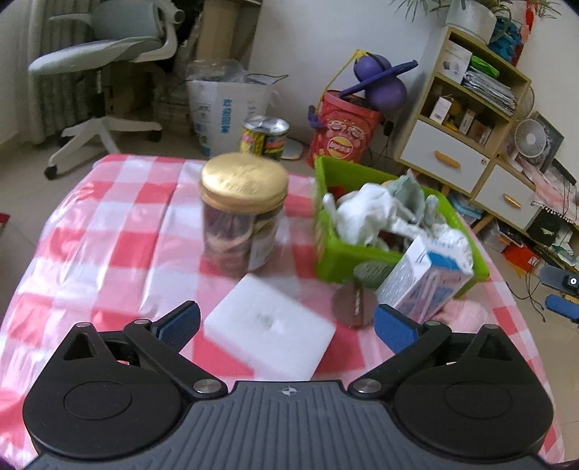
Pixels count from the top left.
Where in the image can you see a white foam block? (269, 327)
The surface at (426, 258) is how far from the camera? (Unit: centimeters) About 22.1cm
Which would the camera see as farther away: the surface at (442, 231) or the blue-and-white carton? The surface at (442, 231)
dist the surface at (404, 226) to the surface at (506, 125)? (Unit: centimeters) About 97.2cm
Give a pixel on the green bin, and its distance along the optical axis in centimeters. (336, 262), 28.7cm
